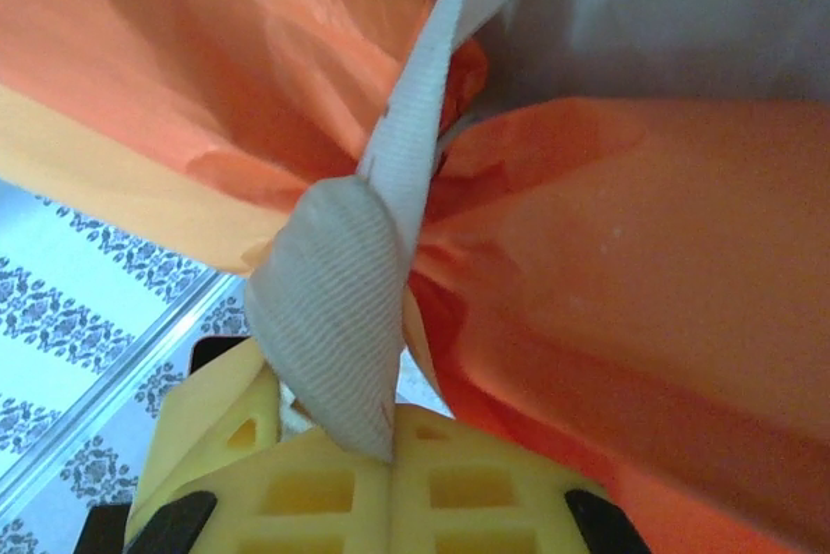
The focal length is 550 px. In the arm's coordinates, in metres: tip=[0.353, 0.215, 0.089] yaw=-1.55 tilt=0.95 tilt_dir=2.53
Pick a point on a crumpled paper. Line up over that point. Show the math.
Crumpled paper: at (607, 275)
Where the gripper would land: (507, 277)
Error right in the picture ≈ 0.012 m
Error up in the picture ≈ 0.014 m
Picture right, in the arm's axes = (cos(yaw), sin(yaw)) = (cos(-1.55), sin(-1.55)) = (0.021, -1.000)
Picture up, in the arm's axes = (-sin(yaw), cos(yaw)) = (1.000, 0.021)
Move = error right * picture right + error up * picture up = 0.012 * (0.021, -1.000) + 0.014 * (1.000, 0.021) = (0.014, -0.012) m
Goal = tip + move = (0.353, 0.215) + (0.014, -0.012) = (0.367, 0.203) m
Distance to move = sqrt(0.014^2 + (-0.012)^2) = 0.018 m
Lined up before the move (within 0.02 m)? 0.018 < 0.02, so yes
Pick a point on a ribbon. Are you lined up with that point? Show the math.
Ribbon: at (342, 303)
Where the gripper would land: (507, 277)
Error right in the picture ≈ -0.014 m
Error up in the picture ≈ 0.031 m (as if seen from straight overhead; perspective puts the point's pixel below the landing spot)
Picture right, in the arm's axes = (cos(yaw), sin(yaw)) = (cos(-1.55), sin(-1.55)) = (0.021, -1.000)
Picture up, in the arm's axes = (-sin(yaw), cos(yaw)) = (1.000, 0.021)
Move = error right * picture right + error up * picture up = -0.014 * (0.021, -1.000) + 0.031 * (1.000, 0.021) = (0.031, 0.015) m
Goal = tip + move = (0.353, 0.215) + (0.031, 0.015) = (0.384, 0.230) m
Distance to move = sqrt(0.031^2 + 0.015^2) = 0.034 m
Lined up (within 0.02 m)? 0.034 >= 0.02, so no
